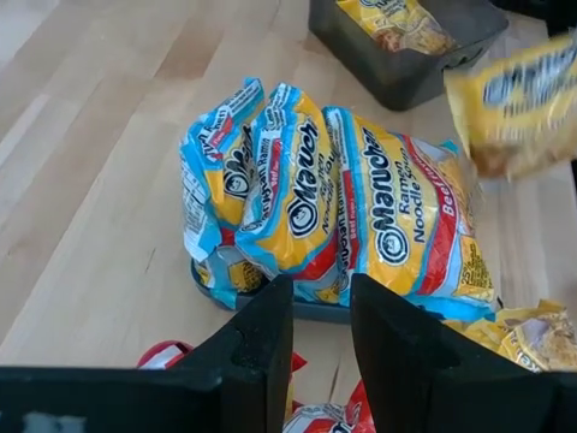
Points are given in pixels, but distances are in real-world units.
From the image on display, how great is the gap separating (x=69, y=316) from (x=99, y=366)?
4.4cm

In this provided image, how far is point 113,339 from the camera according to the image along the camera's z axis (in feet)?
0.925

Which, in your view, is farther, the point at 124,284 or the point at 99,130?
the point at 99,130

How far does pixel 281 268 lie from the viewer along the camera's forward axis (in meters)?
0.203

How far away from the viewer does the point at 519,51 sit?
0.535 metres

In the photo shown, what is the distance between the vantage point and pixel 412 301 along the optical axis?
0.230m

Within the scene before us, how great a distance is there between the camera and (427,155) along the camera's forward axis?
0.890 ft

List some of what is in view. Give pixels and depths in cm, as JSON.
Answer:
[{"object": "dark grey tray", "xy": [378, 66], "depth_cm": 41.1}]

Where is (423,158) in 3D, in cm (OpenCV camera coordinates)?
(9.2, -4.0, 26.7)

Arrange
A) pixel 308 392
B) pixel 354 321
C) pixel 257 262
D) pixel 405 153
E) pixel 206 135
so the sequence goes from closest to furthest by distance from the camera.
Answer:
pixel 354 321 → pixel 257 262 → pixel 206 135 → pixel 405 153 → pixel 308 392

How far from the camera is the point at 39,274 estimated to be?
11.65 inches

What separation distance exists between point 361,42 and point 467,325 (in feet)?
0.981

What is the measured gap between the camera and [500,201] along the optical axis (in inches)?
15.77

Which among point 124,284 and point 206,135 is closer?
point 206,135

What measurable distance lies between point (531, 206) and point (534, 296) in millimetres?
102

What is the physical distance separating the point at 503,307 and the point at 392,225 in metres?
0.193

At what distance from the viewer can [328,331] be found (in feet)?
1.015

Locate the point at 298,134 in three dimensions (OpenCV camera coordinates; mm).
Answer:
(6, -47, 225)
